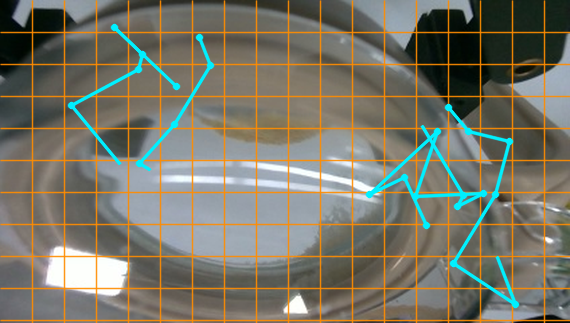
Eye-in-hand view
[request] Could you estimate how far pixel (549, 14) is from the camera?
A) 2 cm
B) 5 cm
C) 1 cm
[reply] B
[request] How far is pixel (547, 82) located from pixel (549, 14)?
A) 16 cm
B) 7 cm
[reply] A
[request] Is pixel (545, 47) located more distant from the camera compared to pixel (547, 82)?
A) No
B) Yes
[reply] A
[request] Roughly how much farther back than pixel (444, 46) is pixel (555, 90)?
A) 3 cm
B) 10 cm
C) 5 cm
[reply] B
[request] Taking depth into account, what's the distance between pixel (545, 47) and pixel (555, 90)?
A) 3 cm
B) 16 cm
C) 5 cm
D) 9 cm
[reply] B
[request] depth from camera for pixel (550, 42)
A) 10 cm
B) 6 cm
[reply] B
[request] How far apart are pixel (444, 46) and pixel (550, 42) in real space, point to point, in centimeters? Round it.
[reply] 2 cm
